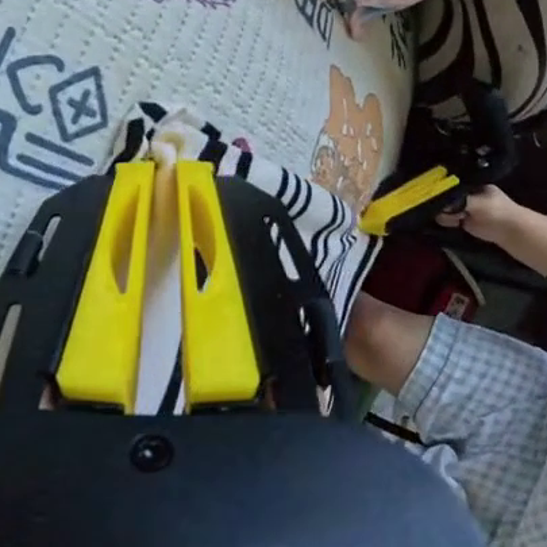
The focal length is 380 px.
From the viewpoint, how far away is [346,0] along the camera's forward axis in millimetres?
289

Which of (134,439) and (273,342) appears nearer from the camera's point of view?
(134,439)

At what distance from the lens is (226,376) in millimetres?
72

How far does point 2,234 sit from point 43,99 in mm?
61

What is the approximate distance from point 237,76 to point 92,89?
0.335 ft

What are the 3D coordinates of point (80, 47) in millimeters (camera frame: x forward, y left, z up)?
(125, 80, 93)

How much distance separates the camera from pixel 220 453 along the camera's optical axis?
0.056 meters

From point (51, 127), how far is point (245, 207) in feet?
0.318

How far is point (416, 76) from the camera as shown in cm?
51.9

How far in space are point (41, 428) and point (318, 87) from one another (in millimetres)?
311

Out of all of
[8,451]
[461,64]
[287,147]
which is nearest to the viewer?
[8,451]

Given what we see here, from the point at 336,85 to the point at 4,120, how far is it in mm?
292

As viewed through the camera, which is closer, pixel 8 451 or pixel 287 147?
pixel 8 451

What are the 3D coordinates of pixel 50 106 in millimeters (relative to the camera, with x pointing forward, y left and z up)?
(125, 91, 66)

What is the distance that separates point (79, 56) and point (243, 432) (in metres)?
0.154

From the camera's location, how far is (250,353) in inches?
2.97

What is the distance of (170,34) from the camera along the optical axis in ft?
0.530

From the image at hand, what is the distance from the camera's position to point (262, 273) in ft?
0.290

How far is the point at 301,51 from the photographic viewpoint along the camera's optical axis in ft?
0.860

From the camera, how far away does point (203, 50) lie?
0.183 meters

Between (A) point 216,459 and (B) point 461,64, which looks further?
(B) point 461,64

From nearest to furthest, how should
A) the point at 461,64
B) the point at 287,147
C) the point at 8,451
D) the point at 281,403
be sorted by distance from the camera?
the point at 8,451 → the point at 281,403 → the point at 287,147 → the point at 461,64

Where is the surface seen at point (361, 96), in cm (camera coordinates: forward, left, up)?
(37.4, -10.1, 17.8)
